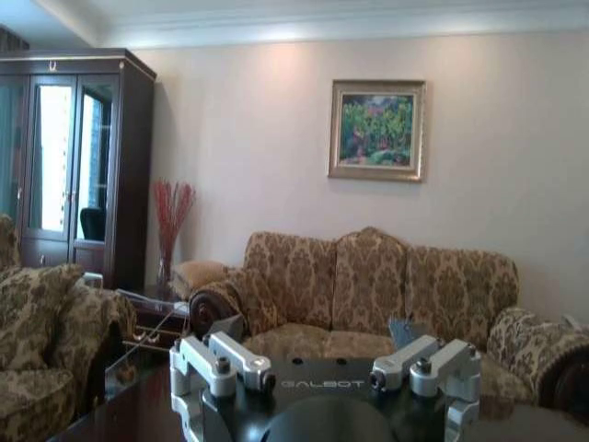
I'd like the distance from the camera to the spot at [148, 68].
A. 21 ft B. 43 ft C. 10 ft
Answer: C
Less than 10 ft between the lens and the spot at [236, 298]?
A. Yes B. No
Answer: A
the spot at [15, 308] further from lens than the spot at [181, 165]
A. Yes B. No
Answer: B
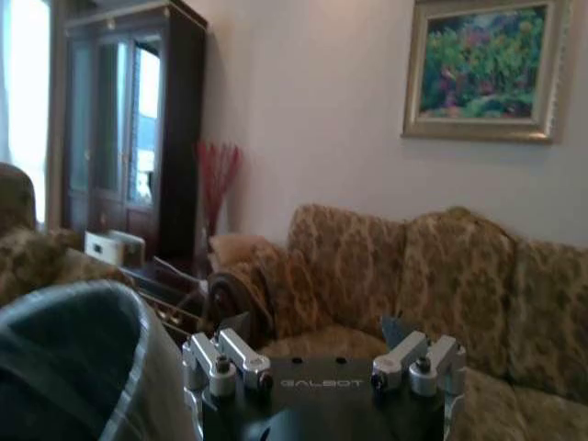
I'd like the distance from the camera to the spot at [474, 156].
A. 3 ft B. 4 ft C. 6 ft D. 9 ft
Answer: C
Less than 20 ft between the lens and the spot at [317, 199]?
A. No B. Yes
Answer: B
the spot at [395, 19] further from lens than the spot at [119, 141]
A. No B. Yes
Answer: A
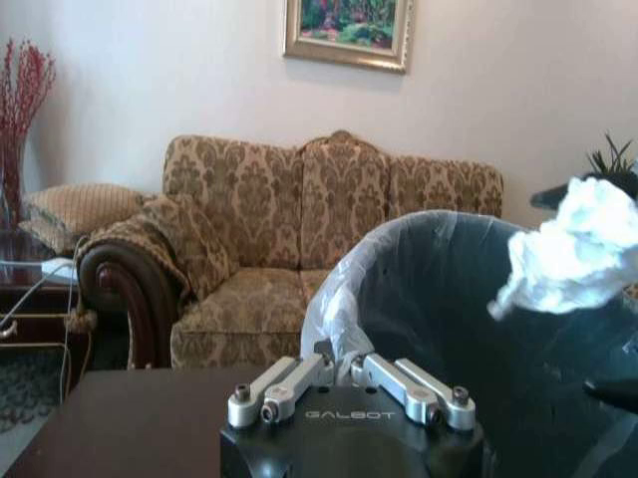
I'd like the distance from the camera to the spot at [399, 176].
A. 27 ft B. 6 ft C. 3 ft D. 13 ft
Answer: B
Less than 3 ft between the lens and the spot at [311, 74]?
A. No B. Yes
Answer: A
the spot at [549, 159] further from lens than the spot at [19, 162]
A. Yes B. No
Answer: A
